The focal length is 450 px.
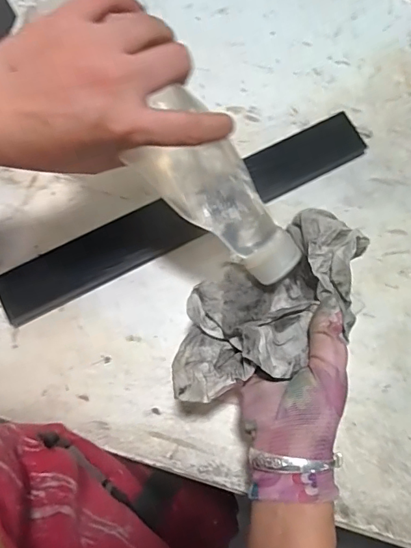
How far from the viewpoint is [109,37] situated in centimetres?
26.4

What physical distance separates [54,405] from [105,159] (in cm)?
24.3

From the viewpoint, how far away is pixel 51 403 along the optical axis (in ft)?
1.39

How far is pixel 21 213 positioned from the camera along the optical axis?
1.604ft

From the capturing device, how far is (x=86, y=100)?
264 mm

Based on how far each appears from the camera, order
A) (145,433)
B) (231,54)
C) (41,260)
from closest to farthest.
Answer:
(145,433) → (41,260) → (231,54)

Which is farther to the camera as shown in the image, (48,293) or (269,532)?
(48,293)

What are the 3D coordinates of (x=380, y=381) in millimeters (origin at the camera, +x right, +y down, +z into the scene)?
(166, 102, 399)

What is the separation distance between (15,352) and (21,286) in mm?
63

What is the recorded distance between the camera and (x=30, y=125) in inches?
10.40

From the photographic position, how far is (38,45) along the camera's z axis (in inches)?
10.29

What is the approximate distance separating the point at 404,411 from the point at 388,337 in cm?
7.1

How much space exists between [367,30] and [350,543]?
45.40 inches

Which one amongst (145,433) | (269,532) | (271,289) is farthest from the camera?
(145,433)

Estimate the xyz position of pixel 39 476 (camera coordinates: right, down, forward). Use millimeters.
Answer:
(-86, 107, 239)

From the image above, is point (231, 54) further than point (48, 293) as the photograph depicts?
Yes

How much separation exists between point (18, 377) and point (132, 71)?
30.1cm

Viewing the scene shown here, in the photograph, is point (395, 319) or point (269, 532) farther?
point (395, 319)

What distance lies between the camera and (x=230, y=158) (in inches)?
13.09

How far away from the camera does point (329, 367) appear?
11.45 inches

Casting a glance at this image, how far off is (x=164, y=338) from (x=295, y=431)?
182 millimetres

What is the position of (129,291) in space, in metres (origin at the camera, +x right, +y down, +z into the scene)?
(-0.072, 0.019, 0.452)

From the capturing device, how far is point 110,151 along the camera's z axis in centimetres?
29.1
